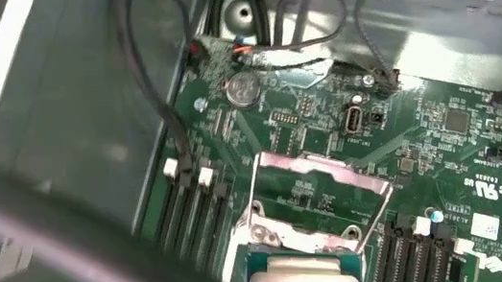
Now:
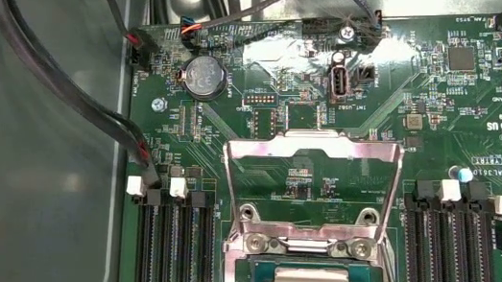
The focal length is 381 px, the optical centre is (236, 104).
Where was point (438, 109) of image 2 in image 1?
[428, 159]
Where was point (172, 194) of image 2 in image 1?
[200, 181]
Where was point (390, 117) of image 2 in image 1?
[387, 156]
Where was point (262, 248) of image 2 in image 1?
[262, 239]
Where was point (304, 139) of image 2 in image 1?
[320, 164]
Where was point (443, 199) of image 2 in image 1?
[415, 231]
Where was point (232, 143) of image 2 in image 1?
[263, 154]
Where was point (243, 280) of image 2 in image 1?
[241, 262]
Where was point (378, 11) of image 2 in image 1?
[397, 70]
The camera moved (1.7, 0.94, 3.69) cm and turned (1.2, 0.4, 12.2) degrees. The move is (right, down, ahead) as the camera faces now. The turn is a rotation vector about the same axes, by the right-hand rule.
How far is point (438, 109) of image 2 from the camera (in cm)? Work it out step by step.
In image 1: (428, 159)
Lens distortion: small
Corrected for the turn = (428, 159) rotated by (-1.2, -0.4, -12.2) degrees = (433, 125)
Parallax in y = 125 - 109 = 16 px
Pixels from centre = 125 - 104 = 21 px
Depth = (focal length * move down - pixels from centre * move ahead) / parallax = (381 * 0.94 - 21 * 3.69) / 16 = (358.14 - 77.49) / 16 = 280.65 / 16 = 17.5 cm
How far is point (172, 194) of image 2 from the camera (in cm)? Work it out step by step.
In image 1: (200, 181)
Lens distortion: small
Corrected for the turn = (200, 181) rotated by (-1.2, -0.4, -12.2) degrees = (215, 196)
Parallax in x = 215 - 172 = 43 px
Pixels from centre = 215 - 236 = -21 px
Depth = (focal length * move right - pixels from centre * move ahead) / parallax = (381 * 1.7 - (-21) * 3.69) / 43 = (647.7 - (-77.49)) / 43 = 725.19 / 43 = 16.9 cm
